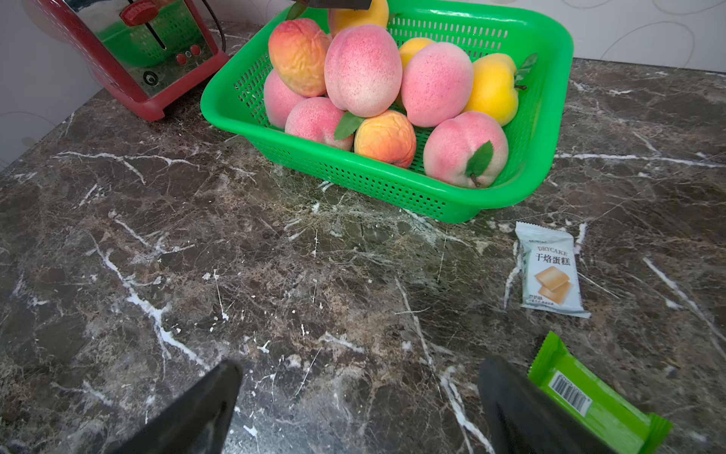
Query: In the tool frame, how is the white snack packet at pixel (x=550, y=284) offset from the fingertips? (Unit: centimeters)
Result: right 17; down 6; forward 13
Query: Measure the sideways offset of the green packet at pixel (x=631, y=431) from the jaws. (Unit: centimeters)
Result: right 19
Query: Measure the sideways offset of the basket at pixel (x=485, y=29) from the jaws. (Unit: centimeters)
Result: right 15
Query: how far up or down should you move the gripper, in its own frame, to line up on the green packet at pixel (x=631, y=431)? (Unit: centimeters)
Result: down 12
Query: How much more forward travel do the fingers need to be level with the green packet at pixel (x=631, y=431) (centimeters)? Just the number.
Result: 4
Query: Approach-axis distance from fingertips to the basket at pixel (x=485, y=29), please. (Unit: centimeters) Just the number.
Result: 32
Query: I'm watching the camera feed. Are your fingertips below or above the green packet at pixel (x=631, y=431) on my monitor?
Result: above
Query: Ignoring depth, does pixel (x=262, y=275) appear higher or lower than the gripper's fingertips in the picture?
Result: higher
